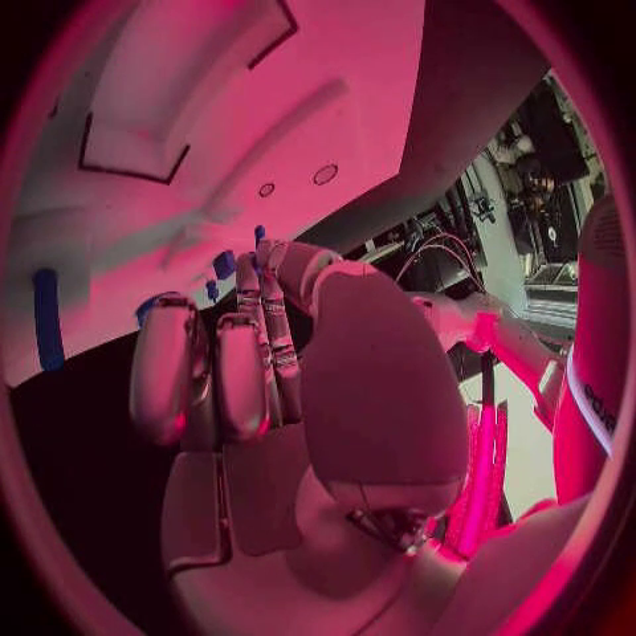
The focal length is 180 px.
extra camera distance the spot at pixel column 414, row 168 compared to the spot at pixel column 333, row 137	9 cm
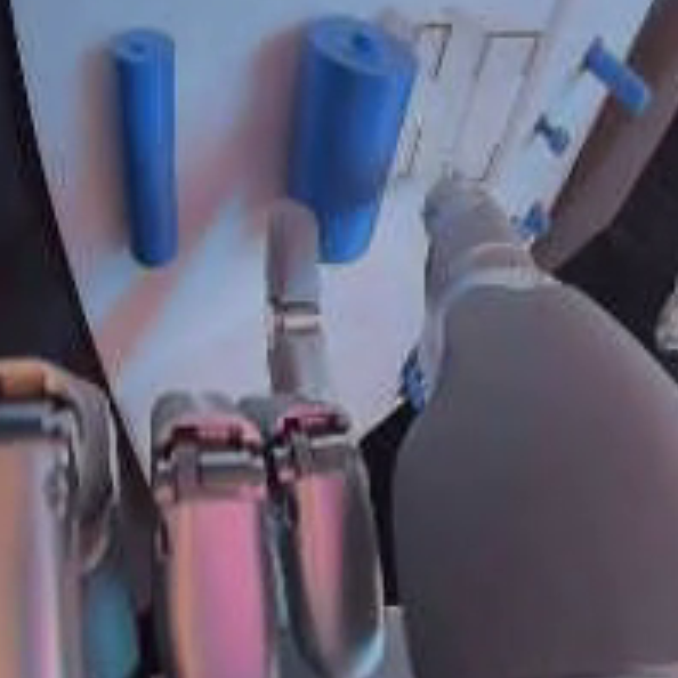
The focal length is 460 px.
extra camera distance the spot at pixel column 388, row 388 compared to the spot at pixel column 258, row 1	27 cm
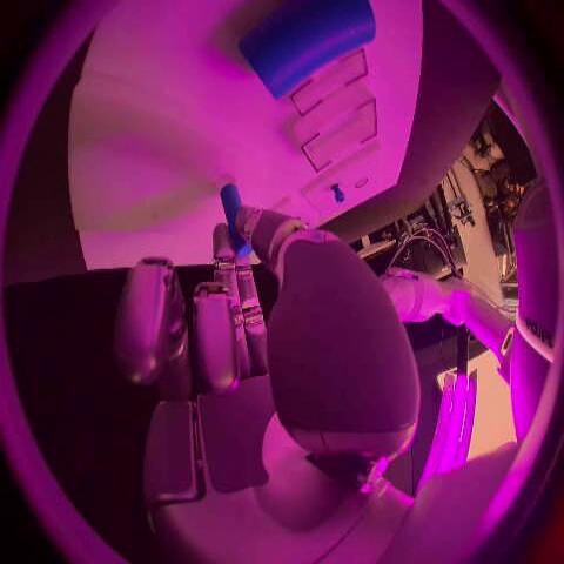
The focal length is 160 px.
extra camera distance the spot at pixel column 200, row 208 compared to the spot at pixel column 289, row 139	4 cm
